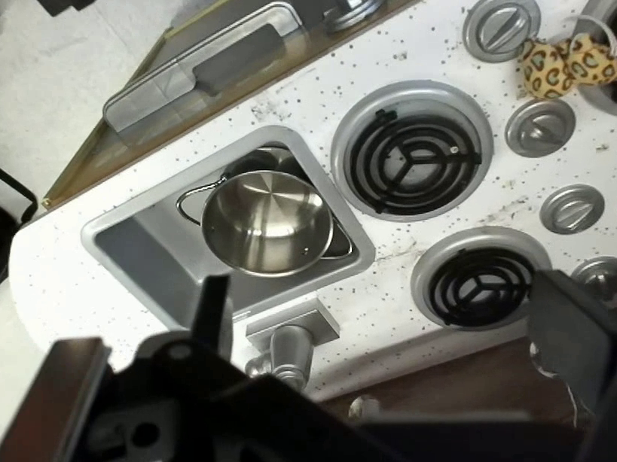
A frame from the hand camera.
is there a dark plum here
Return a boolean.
False

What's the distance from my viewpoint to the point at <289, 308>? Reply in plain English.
Maybe 61.4cm.

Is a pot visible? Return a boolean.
True

